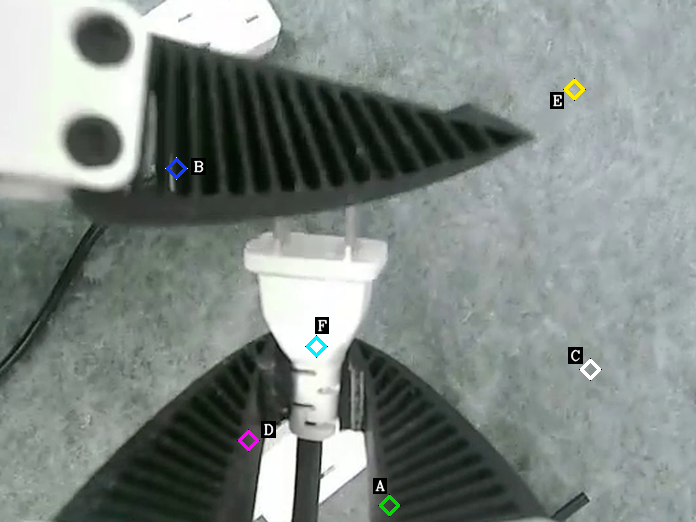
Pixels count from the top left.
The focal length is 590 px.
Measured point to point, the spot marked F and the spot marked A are 39 millimetres apart.
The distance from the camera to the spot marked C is 279 millimetres.
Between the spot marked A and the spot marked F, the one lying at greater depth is the spot marked F.
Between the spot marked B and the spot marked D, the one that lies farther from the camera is the spot marked D.
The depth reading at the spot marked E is 281 millimetres.
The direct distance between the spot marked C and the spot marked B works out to 253 millimetres.
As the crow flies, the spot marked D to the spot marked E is 246 millimetres.
